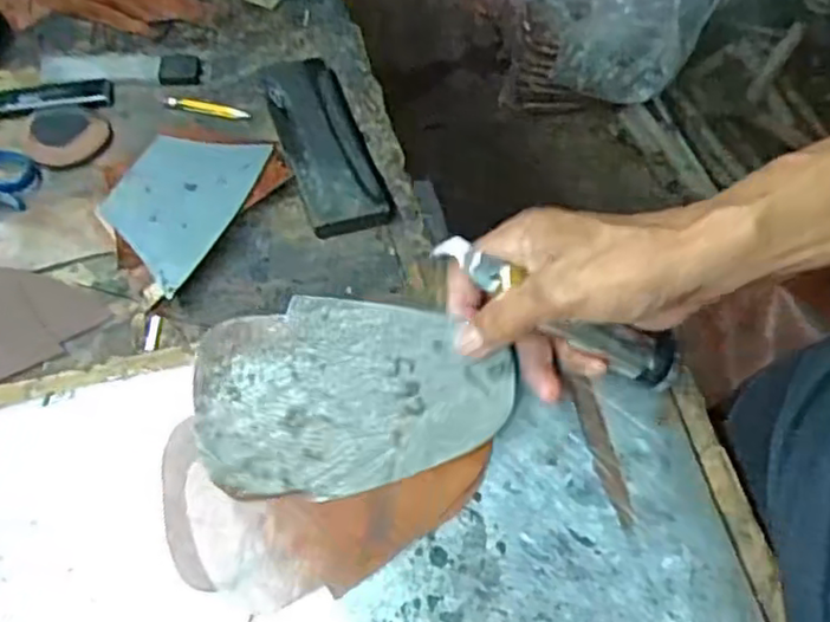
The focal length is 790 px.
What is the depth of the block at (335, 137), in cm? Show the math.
Opposite edges: (294, 61), (358, 231)
Real span across the line of sight ≈ 12.6 cm
Span in the image = √((358 − 294)² + (231 − 61)²) = 182 px
Depth = focal length × real span / span in the image = 790 × 12.6 / 182 = 54.7 cm
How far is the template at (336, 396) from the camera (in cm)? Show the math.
Opposite edges: (192, 394), (514, 402)
Real span across the line of sight ≈ 16.5 cm
Span in the image = √((514 − 192)² + (402 − 394)²) = 322 px
Depth = focal length × real span / span in the image = 790 × 16.5 / 322 = 40.5 cm
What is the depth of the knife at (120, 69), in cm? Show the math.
Opposite edges: (40, 69), (202, 69)
Real span across the line of sight ≈ 11.9 cm
Span in the image = 202 − 40 = 162 px
Depth = focal length × real span / span in the image = 790 × 11.9 / 162 = 58.0 cm
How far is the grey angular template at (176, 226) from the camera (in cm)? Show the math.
Opposite edges: (272, 145), (159, 289)
Real span across the line of sight ≈ 11.7 cm
Span in the image = √((272 − 159)² + (289 − 145)²) = 183 px
Depth = focal length × real span / span in the image = 790 × 11.7 / 183 = 50.5 cm
